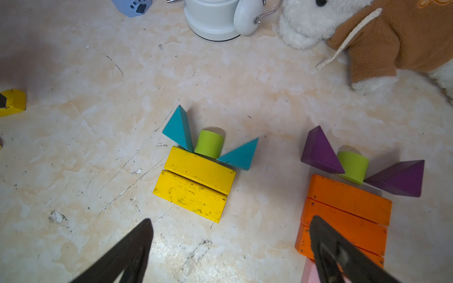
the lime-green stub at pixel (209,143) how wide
Best guess: 3.4 centimetres.
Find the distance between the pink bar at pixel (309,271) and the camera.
17.8 centimetres from the camera.
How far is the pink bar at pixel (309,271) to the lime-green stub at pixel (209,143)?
Straight line: 17.9 centimetres.
